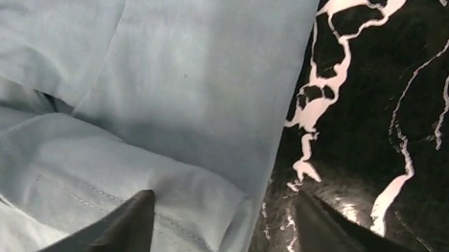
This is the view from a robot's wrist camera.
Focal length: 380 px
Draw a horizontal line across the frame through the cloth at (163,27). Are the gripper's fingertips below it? Yes.
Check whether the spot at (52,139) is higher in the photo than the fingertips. Yes.
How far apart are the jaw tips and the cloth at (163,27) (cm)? The cloth sits 8.7 centimetres from the gripper's fingertips.
